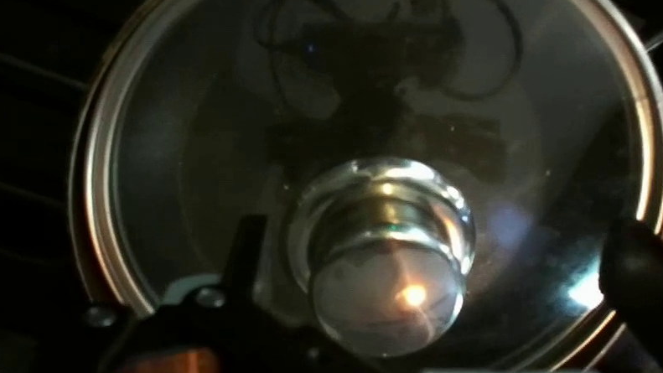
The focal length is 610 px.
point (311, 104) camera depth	7.7 inches
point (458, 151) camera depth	8.0 inches
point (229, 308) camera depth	4.4 inches
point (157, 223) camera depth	8.4 inches
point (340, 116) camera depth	7.7 inches
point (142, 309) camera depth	8.6 inches
